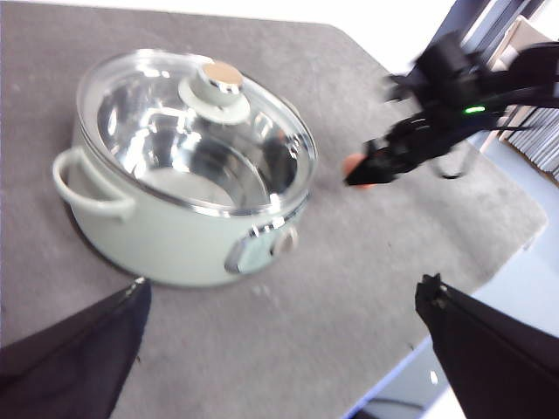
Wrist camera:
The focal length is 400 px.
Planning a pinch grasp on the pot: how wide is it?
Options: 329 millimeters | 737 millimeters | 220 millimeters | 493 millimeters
220 millimeters
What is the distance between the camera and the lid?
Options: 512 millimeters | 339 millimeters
512 millimeters
